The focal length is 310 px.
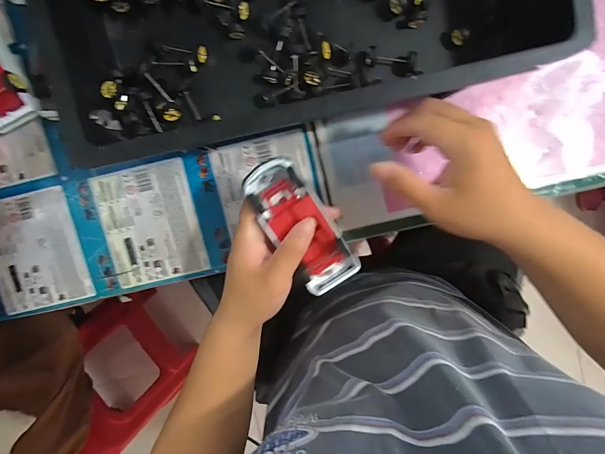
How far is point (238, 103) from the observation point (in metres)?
0.339

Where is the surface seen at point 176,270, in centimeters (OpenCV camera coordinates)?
(-14.9, 5.2, 37.0)

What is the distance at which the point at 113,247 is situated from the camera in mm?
363

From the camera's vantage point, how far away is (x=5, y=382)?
497 millimetres

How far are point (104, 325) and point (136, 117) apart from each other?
0.760 meters

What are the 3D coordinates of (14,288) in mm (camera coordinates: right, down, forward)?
(-340, 72, 368)

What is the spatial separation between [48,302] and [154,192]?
189 millimetres

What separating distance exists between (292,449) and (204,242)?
22.8 cm

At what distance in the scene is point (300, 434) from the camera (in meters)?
0.235

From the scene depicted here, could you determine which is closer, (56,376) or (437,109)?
(437,109)

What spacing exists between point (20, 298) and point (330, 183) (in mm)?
391

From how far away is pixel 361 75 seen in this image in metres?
0.327

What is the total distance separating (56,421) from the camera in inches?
22.36

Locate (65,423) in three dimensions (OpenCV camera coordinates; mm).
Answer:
(-443, 368, 584)

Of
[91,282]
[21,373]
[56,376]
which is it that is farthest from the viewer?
[56,376]

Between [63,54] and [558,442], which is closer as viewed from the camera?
[558,442]

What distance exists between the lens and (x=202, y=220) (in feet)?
1.191

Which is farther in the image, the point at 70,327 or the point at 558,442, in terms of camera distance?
the point at 70,327

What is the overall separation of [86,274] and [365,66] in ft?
1.297

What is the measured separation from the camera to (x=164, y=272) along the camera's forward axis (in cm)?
37.1

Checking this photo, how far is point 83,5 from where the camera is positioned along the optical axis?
30.2cm

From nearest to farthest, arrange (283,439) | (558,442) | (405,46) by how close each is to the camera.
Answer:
(558,442) < (283,439) < (405,46)

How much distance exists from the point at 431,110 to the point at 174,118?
9.70 inches
